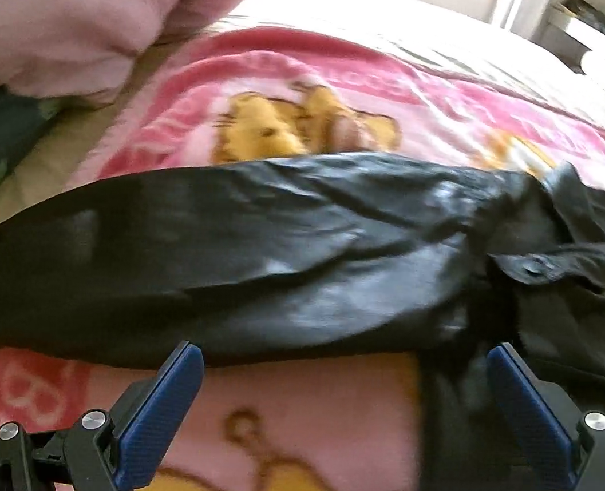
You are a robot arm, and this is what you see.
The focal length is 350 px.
Depth to pixel (272, 351), please.
[A] 7 inches [B] 15 inches
Answer: A
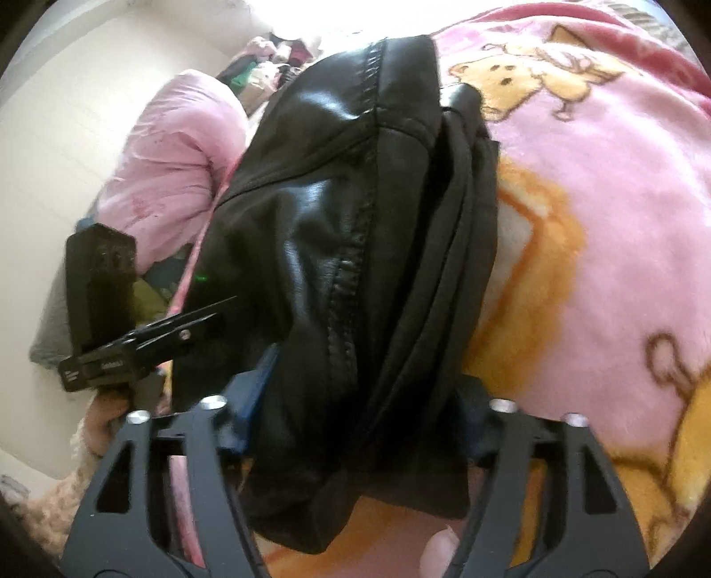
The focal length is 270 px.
Depth to pixel (174, 304), please.
[A] 22 inches [B] 14 inches [C] 51 inches [D] 34 inches
Answer: A
